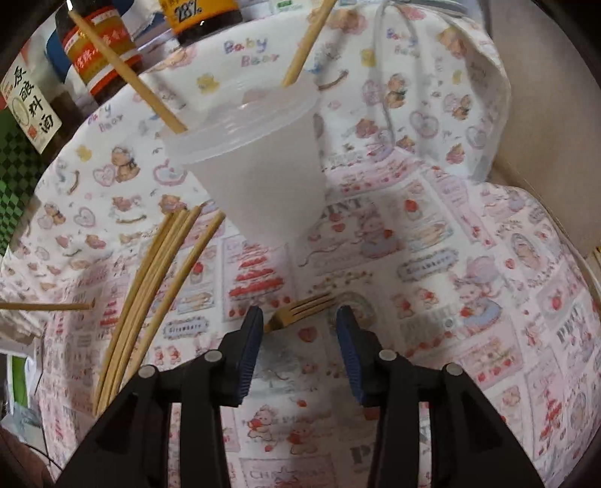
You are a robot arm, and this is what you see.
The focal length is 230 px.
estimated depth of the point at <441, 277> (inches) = 4.9
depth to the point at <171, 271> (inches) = 7.2
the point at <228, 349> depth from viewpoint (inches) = 3.3
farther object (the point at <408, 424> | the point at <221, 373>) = point at <221, 373>
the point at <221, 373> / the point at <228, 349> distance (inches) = 0.5
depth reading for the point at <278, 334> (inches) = 5.2
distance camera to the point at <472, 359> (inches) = 3.7
